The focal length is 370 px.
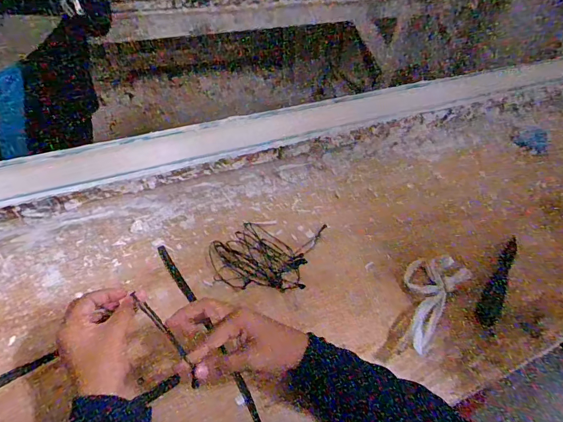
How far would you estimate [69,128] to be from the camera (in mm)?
1050

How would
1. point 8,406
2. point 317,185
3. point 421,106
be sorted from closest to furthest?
point 8,406, point 317,185, point 421,106

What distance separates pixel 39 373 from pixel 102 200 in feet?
0.944

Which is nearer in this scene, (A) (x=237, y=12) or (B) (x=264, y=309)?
(B) (x=264, y=309)

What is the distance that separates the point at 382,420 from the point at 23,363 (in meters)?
0.422

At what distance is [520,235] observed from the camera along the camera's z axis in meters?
0.555

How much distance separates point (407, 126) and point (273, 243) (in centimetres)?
43.2

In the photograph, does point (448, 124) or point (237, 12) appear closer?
point (448, 124)

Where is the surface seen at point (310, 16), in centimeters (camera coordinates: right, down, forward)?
(11.1, -74.7, 143.2)

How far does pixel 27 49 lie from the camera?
0.944 meters

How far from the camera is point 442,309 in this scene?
0.528 metres

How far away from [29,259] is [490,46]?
0.789 meters

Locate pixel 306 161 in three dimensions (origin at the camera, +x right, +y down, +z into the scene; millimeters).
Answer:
(49, -98, 736)

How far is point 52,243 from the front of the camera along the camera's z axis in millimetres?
564

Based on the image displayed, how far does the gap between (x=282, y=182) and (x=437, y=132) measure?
0.392m

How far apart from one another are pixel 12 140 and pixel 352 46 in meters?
0.948

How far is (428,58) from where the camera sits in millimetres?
751

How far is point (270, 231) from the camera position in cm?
60.4

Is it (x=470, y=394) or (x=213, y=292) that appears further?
(x=213, y=292)

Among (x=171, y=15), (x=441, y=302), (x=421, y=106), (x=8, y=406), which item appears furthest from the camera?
(x=171, y=15)

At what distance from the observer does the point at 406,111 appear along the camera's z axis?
2.625 feet

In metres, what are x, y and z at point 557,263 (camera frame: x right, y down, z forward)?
(0.369, 0.070, 0.497)

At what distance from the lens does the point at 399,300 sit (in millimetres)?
532
